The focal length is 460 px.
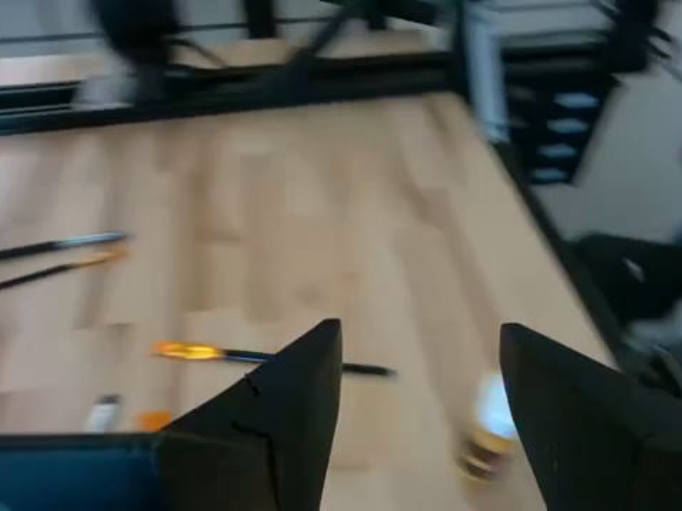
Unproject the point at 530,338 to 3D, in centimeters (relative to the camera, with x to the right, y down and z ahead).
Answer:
(3.9, 1.7, 9.1)

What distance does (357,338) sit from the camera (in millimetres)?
357

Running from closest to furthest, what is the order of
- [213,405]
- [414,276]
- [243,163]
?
[213,405], [414,276], [243,163]

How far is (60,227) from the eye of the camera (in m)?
0.440

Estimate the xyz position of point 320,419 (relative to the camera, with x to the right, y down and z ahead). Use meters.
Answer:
(-0.004, 0.030, 0.084)

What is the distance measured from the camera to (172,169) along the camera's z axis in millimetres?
482

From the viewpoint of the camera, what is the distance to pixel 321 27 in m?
0.545

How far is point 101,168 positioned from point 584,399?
516mm

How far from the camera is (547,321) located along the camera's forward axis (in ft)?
1.169

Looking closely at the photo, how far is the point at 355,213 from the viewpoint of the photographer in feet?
1.432

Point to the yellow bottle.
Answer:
(489, 432)

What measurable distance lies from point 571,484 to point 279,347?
0.979ft

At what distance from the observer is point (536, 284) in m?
0.378

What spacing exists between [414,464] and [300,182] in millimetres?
283

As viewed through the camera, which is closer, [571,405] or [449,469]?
[571,405]

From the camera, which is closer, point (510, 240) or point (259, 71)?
point (510, 240)

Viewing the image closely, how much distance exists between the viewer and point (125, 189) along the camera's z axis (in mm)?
467

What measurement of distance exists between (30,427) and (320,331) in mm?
319
